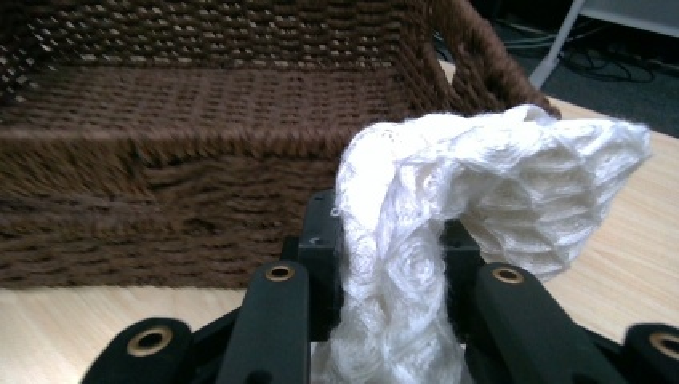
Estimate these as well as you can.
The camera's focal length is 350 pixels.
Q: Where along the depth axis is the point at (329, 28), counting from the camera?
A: roughly 34.3 centimeters
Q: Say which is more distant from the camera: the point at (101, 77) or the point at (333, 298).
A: the point at (101, 77)
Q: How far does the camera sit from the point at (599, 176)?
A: roughly 7.9 centimeters
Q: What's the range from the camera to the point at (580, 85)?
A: roughly 164.2 centimeters
